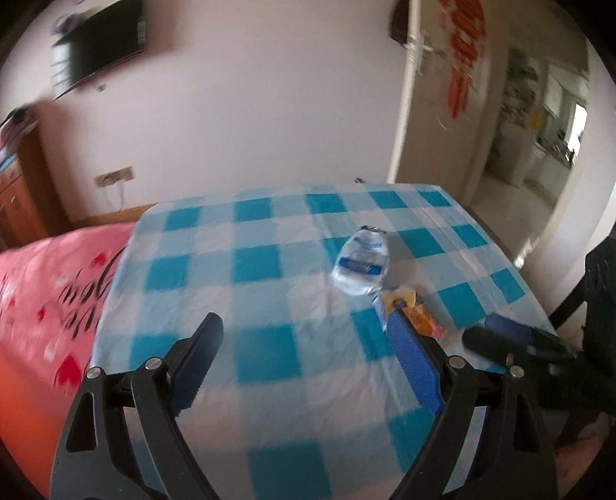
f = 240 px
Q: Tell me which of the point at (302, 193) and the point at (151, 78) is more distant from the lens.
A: point at (151, 78)
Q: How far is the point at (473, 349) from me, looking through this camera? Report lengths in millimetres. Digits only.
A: 109
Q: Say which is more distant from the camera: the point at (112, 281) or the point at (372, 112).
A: point at (372, 112)
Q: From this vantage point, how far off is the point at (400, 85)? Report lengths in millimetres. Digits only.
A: 1074
